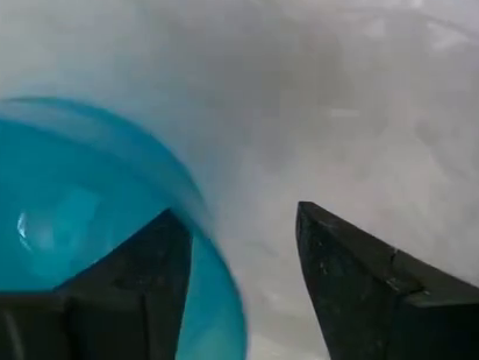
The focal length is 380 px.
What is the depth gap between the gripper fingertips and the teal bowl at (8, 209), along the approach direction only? 0.031 m
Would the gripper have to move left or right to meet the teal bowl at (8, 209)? left
